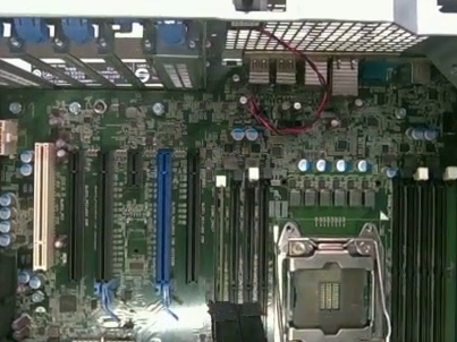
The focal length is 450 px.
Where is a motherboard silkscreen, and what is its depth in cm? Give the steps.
Position in the image: (176, 195)
Edge pixels: (8, 242), (408, 215)
Size in the image = sqrt((408 - 8)^2 + (242 - 215)^2) = 401 px
Actual size ≈ 28.4 cm
Distance = focal length * actual size / size in the image = 450 * 28.4 / 401 = 31.9 cm
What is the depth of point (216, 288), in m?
0.315
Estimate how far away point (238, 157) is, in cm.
31.7
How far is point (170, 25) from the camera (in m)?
0.194
